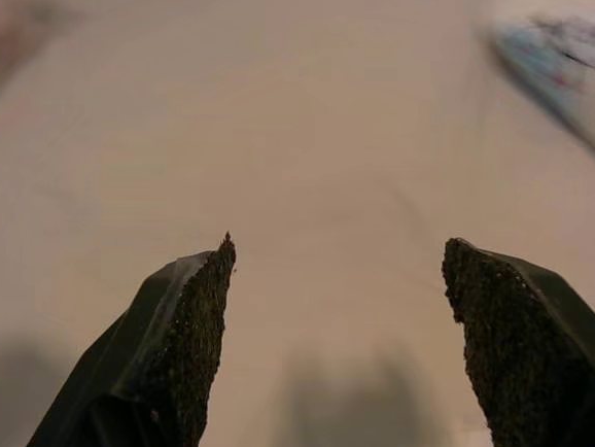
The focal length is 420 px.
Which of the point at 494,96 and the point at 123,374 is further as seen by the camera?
the point at 494,96

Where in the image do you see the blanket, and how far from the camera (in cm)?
[576, 54], 33.1 cm

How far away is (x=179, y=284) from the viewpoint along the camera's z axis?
7.7 centimetres

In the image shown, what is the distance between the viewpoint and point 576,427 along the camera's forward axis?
0.061 meters

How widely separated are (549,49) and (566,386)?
379mm

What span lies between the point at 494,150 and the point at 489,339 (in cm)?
33.1

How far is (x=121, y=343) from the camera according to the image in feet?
0.215

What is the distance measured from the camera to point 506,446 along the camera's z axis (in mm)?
75

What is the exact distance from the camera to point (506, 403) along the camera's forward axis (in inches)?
2.99

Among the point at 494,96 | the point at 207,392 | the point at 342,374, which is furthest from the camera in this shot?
the point at 494,96

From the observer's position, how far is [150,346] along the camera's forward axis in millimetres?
64

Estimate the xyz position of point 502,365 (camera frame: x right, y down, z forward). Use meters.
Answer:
(0.038, 0.026, 0.078)

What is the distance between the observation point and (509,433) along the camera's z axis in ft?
0.245

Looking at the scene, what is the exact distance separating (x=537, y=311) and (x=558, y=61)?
36.5 centimetres

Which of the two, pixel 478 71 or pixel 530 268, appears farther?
pixel 478 71

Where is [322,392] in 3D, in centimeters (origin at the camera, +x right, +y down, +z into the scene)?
(1.7, 11.6, 28.6)

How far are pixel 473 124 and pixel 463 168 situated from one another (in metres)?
0.054

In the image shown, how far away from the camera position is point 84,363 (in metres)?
0.065
